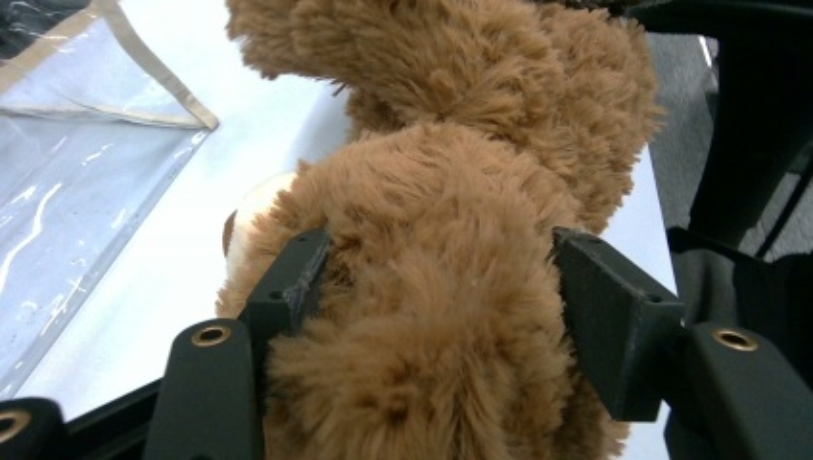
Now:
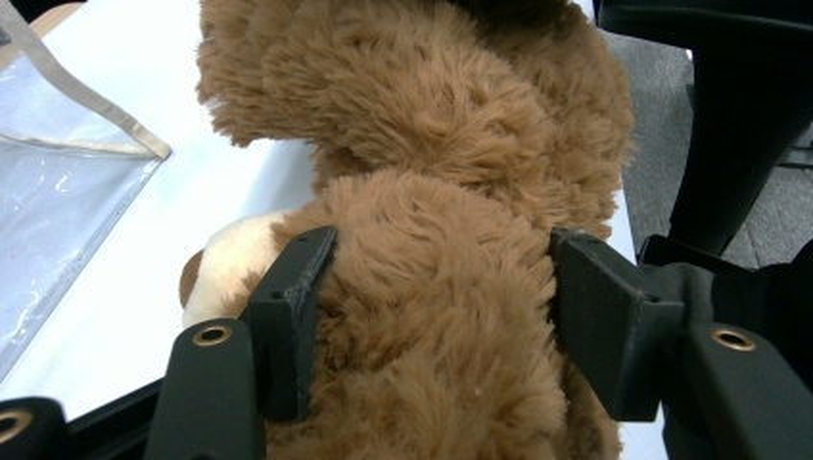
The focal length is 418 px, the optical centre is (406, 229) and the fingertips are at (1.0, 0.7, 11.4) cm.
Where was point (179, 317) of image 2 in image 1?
[222, 263]
